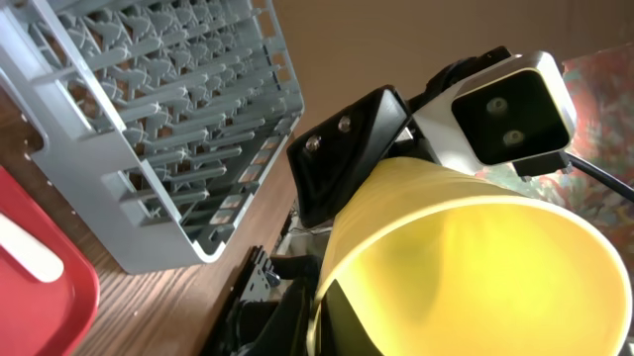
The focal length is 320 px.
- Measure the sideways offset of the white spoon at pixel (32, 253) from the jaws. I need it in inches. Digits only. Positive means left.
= +9.2
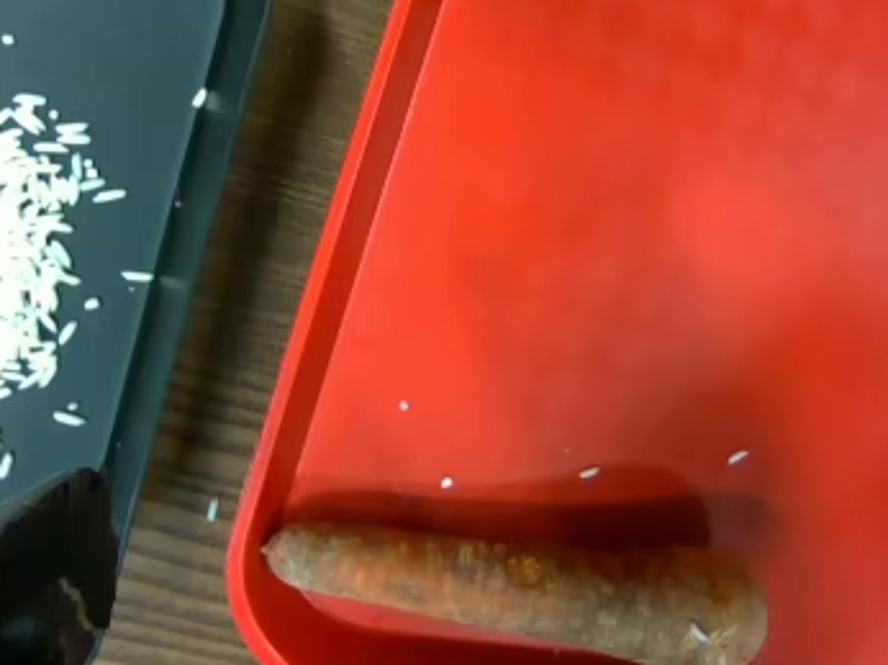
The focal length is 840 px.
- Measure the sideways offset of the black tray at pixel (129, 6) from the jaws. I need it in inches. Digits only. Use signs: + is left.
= +3.6
